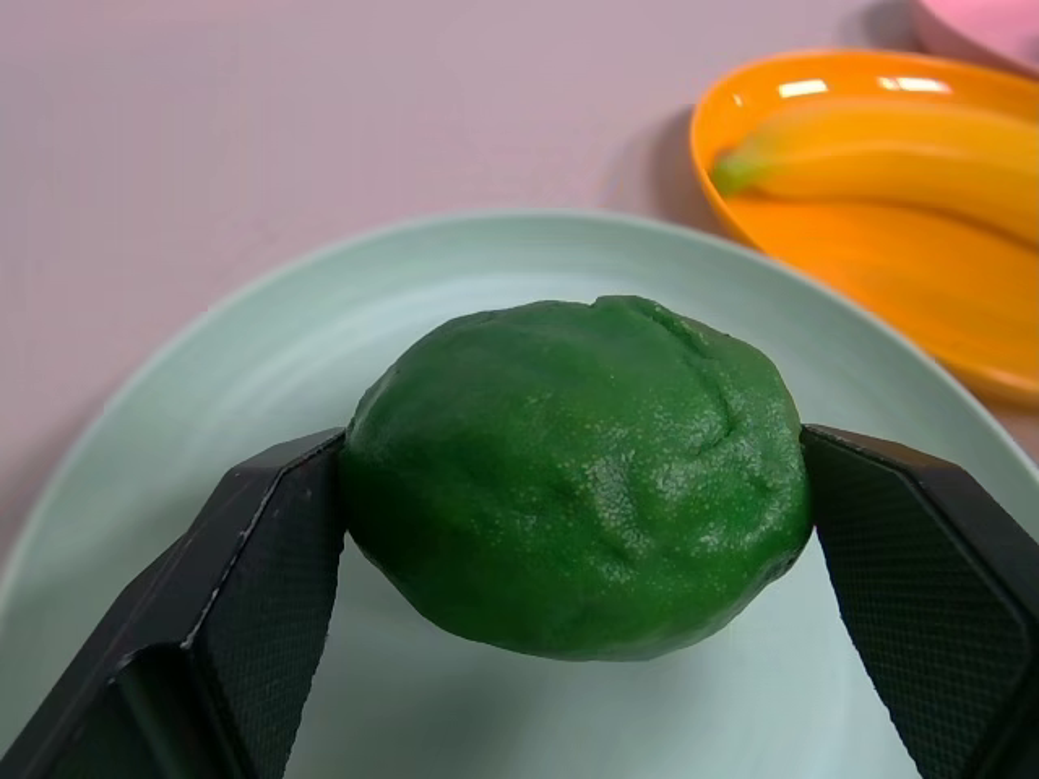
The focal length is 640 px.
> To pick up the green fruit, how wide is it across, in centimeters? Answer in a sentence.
I'd put it at 6.5cm.
